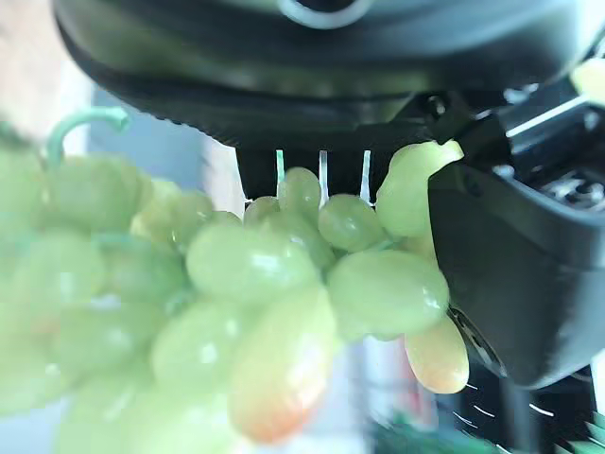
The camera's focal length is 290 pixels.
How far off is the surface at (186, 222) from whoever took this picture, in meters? 0.080
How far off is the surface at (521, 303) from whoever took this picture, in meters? 0.060
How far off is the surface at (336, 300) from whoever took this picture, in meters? 0.073
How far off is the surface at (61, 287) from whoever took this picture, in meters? 0.062
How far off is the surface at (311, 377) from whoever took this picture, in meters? 0.064
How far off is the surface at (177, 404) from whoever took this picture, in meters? 0.066
